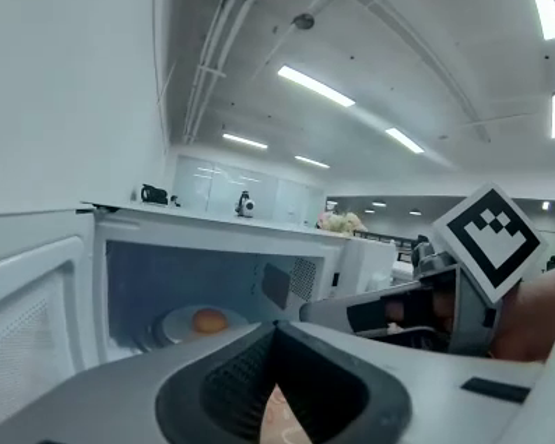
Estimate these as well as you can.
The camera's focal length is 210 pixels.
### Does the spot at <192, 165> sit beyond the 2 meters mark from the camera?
Yes

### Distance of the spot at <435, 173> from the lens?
4.83 meters

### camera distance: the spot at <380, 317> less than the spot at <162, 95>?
Yes

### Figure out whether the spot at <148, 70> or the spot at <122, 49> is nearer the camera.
The spot at <122, 49>

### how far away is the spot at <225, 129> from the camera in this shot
5.54 meters

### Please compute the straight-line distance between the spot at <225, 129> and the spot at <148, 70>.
4.53 meters

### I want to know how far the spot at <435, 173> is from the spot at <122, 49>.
6.47 meters

